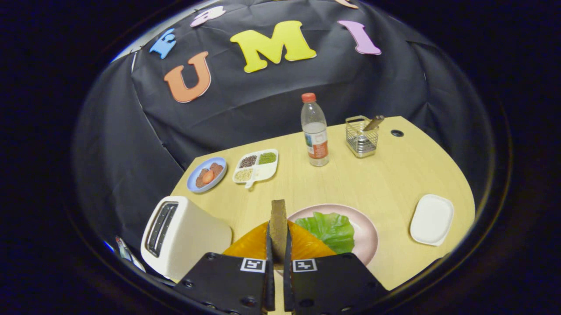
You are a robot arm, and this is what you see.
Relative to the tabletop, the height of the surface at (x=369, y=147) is 3.4 cm.
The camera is 29.8 cm above the tabletop.
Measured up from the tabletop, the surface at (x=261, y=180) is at 0.0 cm.
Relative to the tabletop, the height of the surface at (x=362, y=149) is 3.1 cm.
